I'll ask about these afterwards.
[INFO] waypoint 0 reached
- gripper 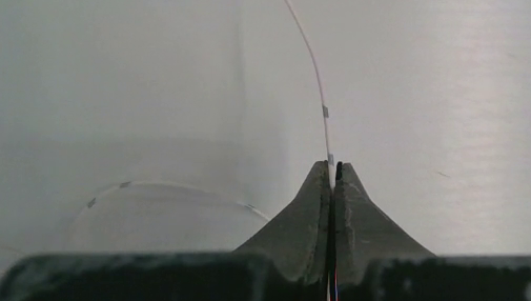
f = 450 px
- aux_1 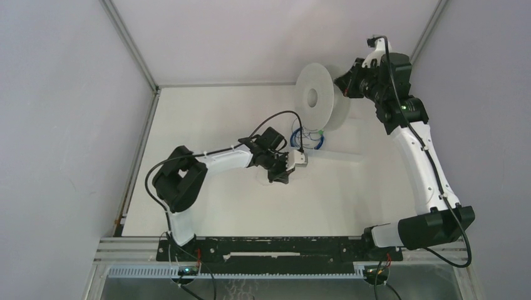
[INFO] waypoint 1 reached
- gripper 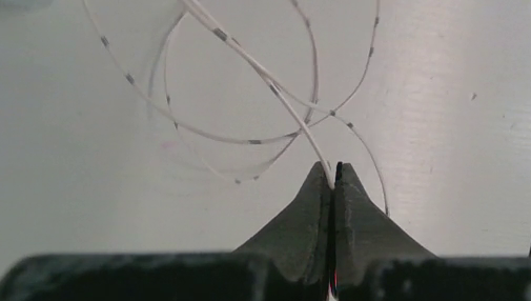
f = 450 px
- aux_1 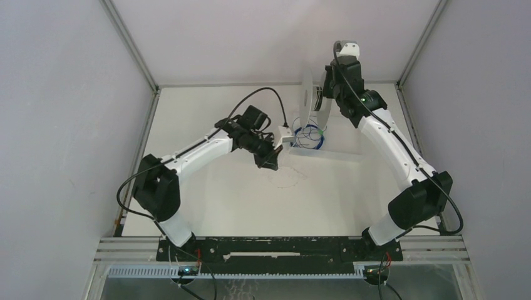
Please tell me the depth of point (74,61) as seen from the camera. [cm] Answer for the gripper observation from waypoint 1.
25.9 cm or so.
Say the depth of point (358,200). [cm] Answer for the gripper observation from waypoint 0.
It's about 10.6 cm away.
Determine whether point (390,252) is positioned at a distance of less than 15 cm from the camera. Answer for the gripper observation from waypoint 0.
Yes
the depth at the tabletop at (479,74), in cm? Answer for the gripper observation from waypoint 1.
The tabletop at (479,74) sits about 28.0 cm away.
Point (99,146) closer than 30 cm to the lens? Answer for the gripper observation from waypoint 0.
Yes
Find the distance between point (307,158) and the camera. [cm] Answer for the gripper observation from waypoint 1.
Estimated at 28.1 cm.
